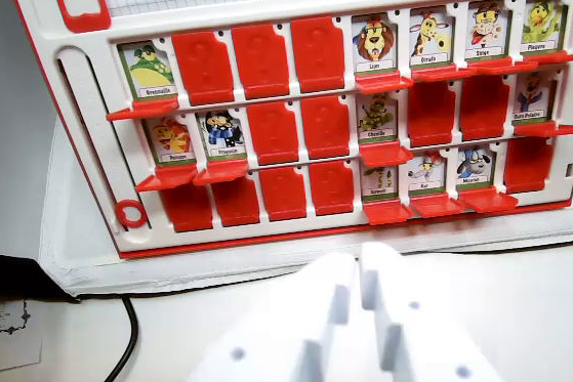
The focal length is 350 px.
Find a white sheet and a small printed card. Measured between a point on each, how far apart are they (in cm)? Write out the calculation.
White sheet: at (67, 247), depth ≈ 26.3 cm
Small printed card: at (11, 335), depth ≈ 25.2 cm
Offset across the image ≈ 7.1 cm
Depth offset = 26.3 - 25.2 = 1.1 cm
Straight-line distance = √(offset across the image² + depth offset²) = √(7.1² + 1.1²) = 7.2 cm
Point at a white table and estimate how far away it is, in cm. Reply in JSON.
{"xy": [564, 323], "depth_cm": 24.1}
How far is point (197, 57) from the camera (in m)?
0.197
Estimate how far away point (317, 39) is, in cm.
19.6
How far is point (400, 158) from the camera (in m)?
0.204
